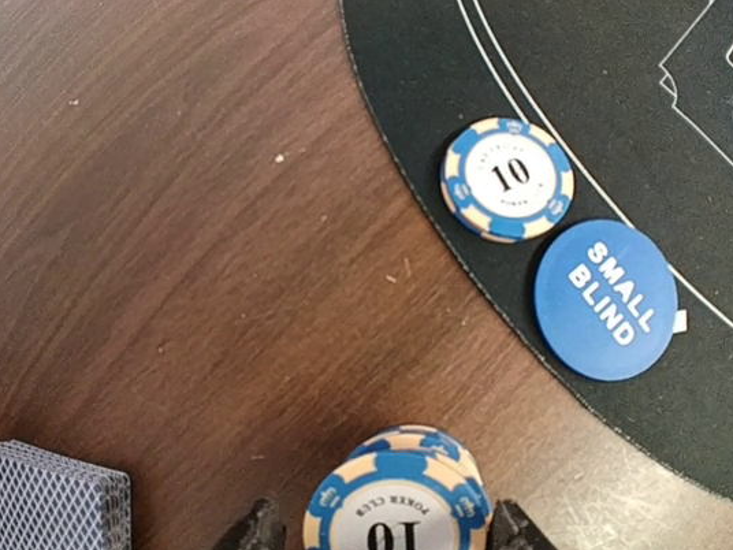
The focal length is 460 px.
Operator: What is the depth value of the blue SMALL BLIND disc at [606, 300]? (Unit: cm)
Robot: 12.4 cm
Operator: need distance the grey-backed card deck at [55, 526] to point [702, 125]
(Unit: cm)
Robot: 27.0 cm
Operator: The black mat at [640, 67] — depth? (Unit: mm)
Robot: 144 mm
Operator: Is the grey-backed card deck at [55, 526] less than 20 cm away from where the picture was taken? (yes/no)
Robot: yes
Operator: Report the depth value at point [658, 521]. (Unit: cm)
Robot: 11.2 cm
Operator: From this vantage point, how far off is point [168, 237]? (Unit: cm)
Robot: 14.9 cm
